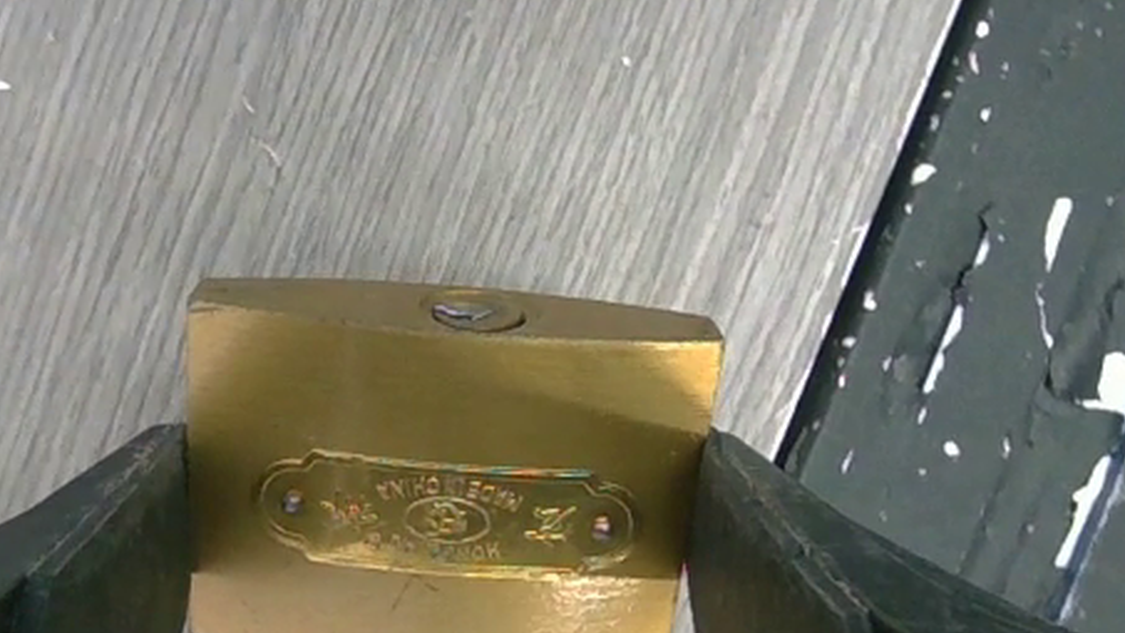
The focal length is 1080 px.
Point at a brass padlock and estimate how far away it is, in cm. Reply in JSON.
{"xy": [448, 438], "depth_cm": 12.9}
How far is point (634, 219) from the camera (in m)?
0.214
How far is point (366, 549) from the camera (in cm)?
13.6
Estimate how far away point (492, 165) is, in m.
0.213
